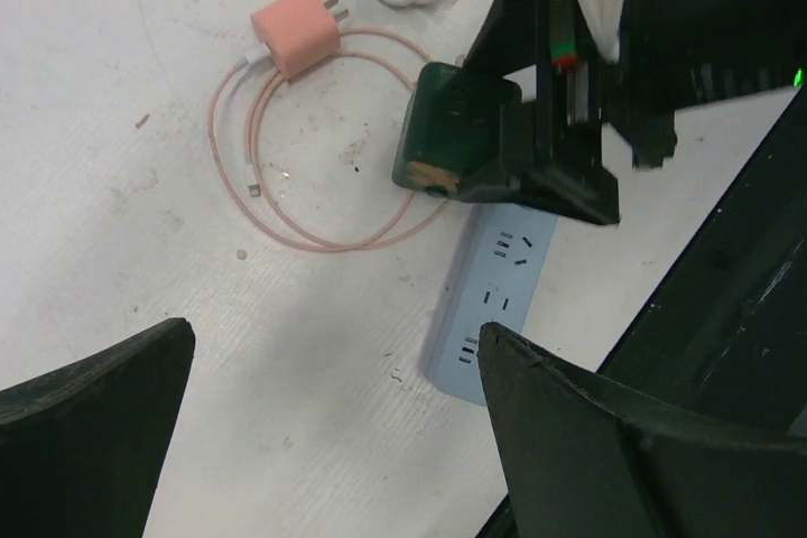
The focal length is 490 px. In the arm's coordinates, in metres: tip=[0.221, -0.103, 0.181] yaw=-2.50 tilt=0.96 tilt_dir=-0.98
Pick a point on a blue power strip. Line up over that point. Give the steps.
Blue power strip: pixel (497, 283)
Going straight down, the gripper lands at: (325, 318)
Gap right in the image ≈ 0.106 m
Gap up in the image ≈ 0.023 m
Image right, in the arm's axes = (cos(yaw), sin(yaw)) = (cos(-2.50), sin(-2.50)) = (-0.801, -0.598)
Image up, in the arm's axes = (-sin(yaw), cos(yaw)) = (0.598, -0.801)
Move = gap right · image right + gap up · image up = 0.106 · (-0.801, -0.598) + 0.023 · (0.598, -0.801) = (-0.071, -0.082) m
Target = tip + move = (0.221, -0.103) + (-0.071, -0.082) = (0.150, -0.185) m
Length of the move = √((-0.071)² + (-0.082)²) = 0.108 m
Lined up before the move (within 0.02 m)? 0.108 ≥ 0.02, so no
